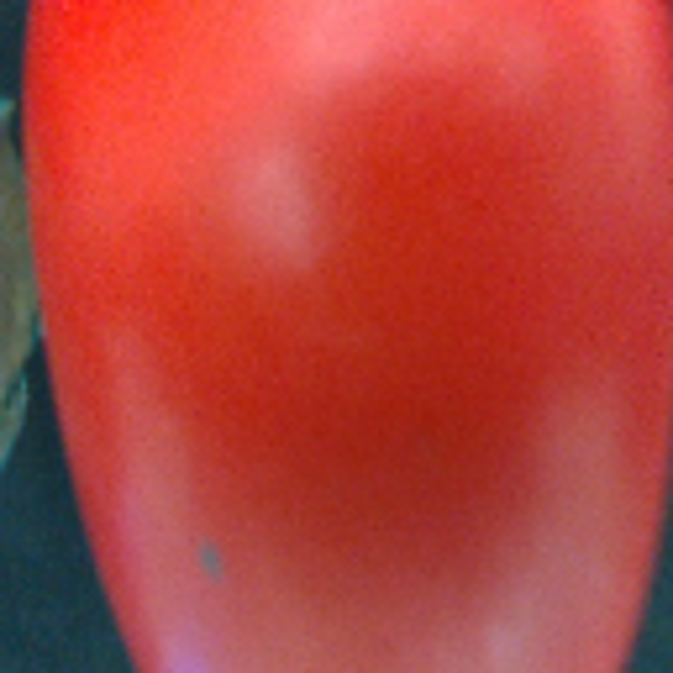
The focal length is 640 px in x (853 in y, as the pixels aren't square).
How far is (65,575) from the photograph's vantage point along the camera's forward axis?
11.4 centimetres

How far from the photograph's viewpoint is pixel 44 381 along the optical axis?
0.10 m

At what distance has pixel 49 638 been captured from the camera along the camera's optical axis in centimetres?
11.9

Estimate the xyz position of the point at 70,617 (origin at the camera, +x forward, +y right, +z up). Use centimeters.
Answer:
(11.8, -4.8, -3.8)

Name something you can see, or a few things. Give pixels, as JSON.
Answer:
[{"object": "red sausage", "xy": [344, 344]}]

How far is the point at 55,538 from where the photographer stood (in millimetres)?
110

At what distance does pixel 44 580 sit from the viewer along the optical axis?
0.373ft

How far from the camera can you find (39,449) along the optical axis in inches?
4.03

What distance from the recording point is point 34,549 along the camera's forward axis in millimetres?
111

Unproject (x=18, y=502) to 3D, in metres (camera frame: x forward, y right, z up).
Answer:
(0.106, -0.052, -0.020)

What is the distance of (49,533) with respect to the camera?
0.359 feet

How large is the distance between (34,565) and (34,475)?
1.5 cm
